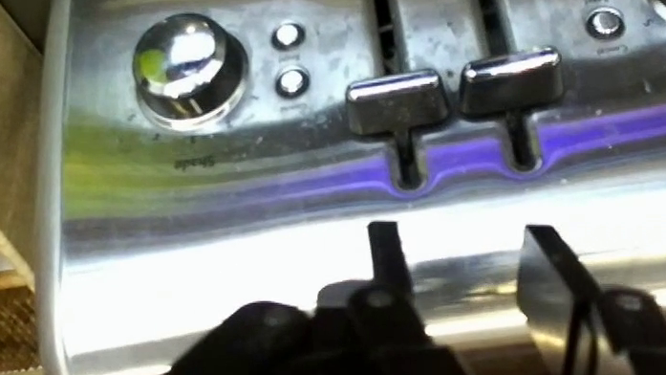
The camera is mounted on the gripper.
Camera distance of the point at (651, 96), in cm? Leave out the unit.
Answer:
20.6
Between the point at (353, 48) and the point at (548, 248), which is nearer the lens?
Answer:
point at (548, 248)
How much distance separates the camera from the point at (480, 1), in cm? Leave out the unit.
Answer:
23.3
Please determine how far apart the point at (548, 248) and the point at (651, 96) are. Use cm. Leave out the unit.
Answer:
8.0
